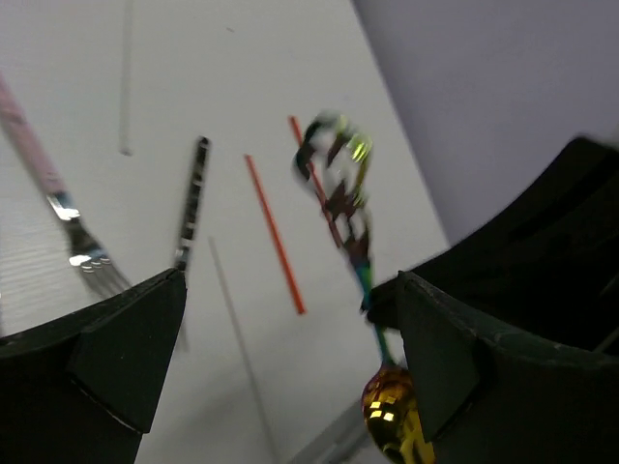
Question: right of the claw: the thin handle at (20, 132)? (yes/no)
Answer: No.

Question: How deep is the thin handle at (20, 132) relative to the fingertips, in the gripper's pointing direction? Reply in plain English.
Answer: Looks like 0.151 m.

